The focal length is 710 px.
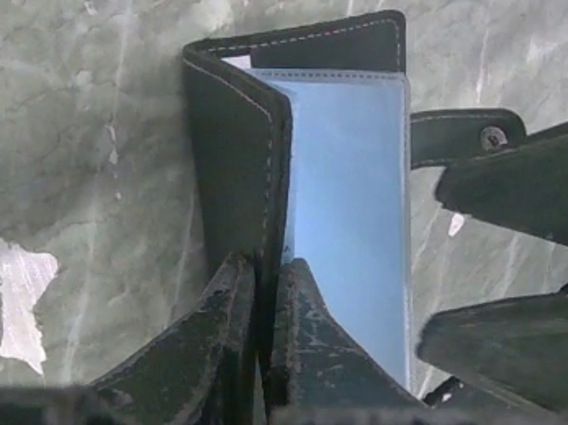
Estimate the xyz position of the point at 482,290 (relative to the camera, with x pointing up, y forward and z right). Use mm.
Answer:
(-35, 318, 89)

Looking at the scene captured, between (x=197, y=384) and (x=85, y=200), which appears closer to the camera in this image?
(x=197, y=384)

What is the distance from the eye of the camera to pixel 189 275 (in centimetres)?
21.3

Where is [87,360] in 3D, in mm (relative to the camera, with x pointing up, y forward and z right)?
(-41, 199, -54)

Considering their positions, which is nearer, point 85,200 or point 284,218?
point 284,218

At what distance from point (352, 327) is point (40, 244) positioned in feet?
0.268

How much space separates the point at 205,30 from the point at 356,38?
0.045m

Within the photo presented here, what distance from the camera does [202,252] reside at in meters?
0.214

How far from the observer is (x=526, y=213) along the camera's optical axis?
7.56 inches

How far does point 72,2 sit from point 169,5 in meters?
0.027

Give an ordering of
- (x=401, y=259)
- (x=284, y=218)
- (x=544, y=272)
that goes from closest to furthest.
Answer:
(x=284, y=218) < (x=401, y=259) < (x=544, y=272)

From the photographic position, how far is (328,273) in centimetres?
17.0

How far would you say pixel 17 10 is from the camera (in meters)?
0.163

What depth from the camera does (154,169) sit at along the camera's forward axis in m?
0.197

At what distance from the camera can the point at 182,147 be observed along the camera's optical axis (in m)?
0.201

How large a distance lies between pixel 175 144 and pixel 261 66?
1.28 inches

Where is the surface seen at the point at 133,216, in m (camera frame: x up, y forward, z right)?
(-0.001, 0.196, -0.041)

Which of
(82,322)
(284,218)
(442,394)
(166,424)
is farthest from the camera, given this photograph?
(442,394)

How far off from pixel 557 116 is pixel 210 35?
194 mm

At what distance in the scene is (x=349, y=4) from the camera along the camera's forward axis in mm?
226

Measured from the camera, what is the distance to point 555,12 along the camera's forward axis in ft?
0.990

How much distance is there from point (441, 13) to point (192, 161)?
0.114 m

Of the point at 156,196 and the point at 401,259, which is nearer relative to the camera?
the point at 401,259
